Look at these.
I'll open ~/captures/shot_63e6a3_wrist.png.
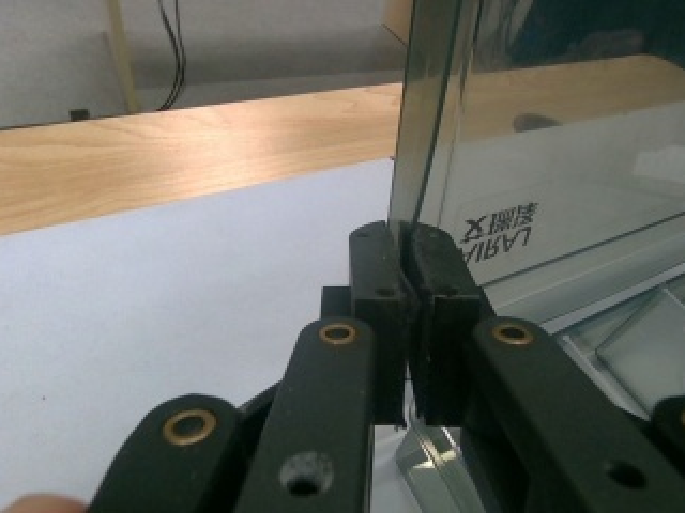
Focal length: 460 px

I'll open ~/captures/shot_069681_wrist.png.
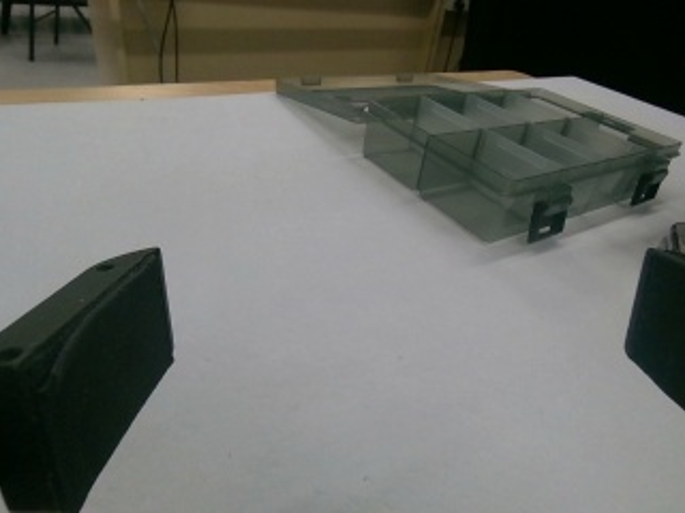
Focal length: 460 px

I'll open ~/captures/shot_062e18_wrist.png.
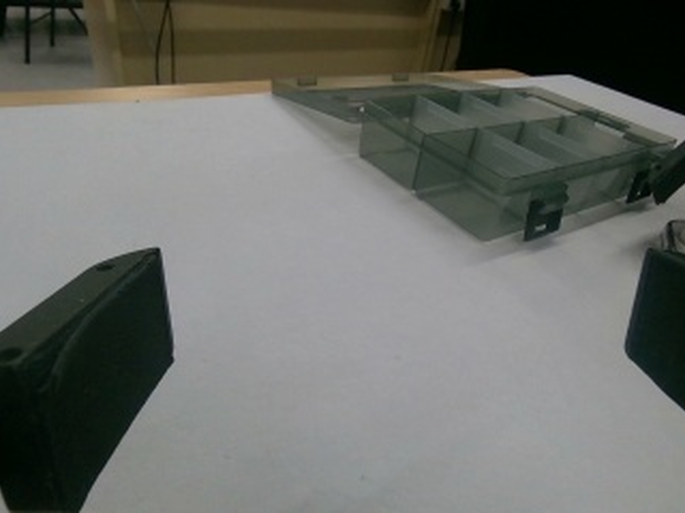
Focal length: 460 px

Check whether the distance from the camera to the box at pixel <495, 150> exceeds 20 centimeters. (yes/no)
Yes.
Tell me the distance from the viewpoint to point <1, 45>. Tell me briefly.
That's 269.7 centimeters.
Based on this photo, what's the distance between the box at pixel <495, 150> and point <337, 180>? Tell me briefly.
They're about 10.2 centimeters apart.
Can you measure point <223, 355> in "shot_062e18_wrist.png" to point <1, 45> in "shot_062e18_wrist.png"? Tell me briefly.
Approximately 342.9 centimeters.
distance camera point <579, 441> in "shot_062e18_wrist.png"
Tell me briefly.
16.1 centimeters, roughly.
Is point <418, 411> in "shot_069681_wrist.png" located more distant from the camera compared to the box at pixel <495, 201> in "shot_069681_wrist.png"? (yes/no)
No.
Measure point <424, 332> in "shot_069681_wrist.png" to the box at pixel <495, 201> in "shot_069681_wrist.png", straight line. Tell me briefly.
Best guess: 9.3 centimeters.
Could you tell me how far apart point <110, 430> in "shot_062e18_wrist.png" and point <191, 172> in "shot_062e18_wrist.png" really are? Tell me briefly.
The distance is about 24.1 centimeters.
